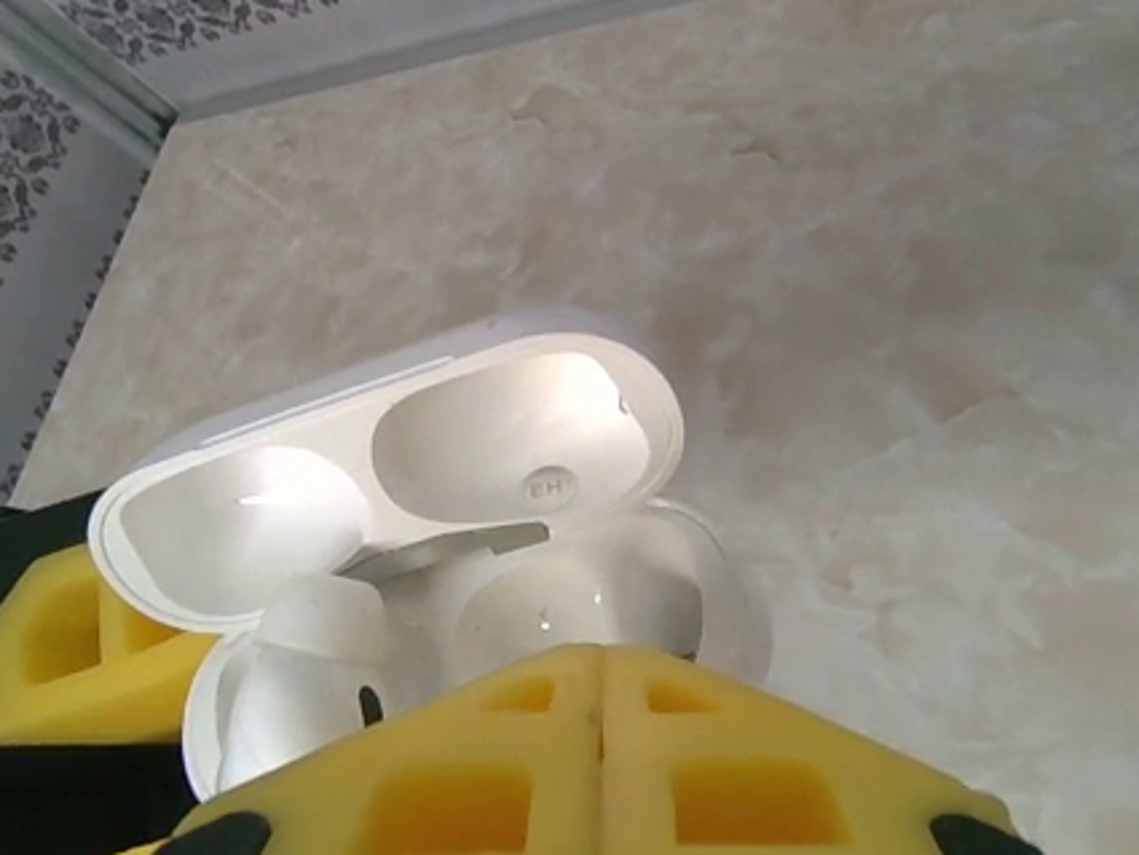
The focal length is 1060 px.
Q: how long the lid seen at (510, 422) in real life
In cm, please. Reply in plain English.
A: The longest measurement of the lid seen at (510, 422) is around 5.8 cm.
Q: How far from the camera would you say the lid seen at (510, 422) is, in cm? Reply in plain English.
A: The range from the camera to the lid seen at (510, 422) is 9.7 cm.
